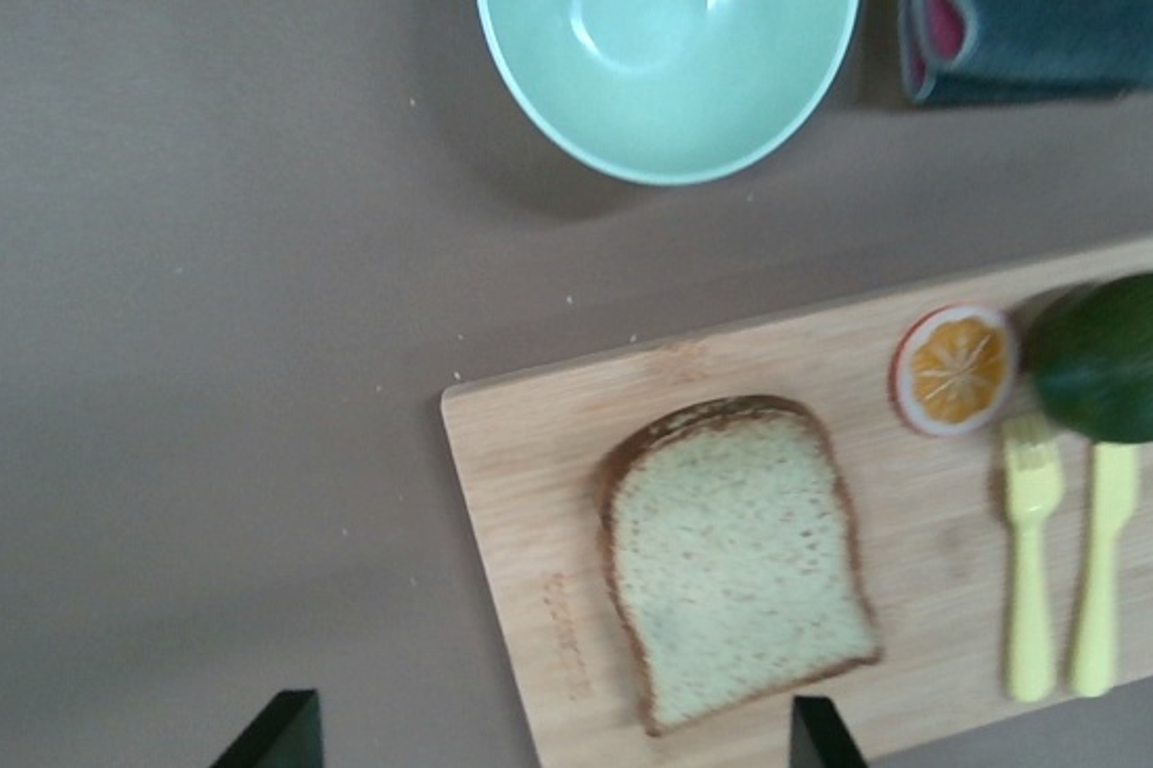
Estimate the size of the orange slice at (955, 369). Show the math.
Actual span: about 5.7 cm
Edges: (955, 306), (955, 434)
Span in the image = 434 - 306 = 128 px
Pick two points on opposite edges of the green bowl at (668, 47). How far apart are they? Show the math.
Actual span: about 11.2 cm
Edges: (492, 50), (844, 50)
Span in the image = 844 - 492 = 352 px
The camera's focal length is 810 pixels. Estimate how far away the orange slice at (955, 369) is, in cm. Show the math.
Depth = focal length * actual span / span in the image = 810 * 5.7 / 128 = 36.1 cm
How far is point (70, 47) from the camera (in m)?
0.271
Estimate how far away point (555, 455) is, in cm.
33.2
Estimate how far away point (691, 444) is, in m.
0.331
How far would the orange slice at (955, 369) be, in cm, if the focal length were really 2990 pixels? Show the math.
Depth = focal length * actual span / span in the image = 2990 * 5.7 / 128 = 133.1 cm
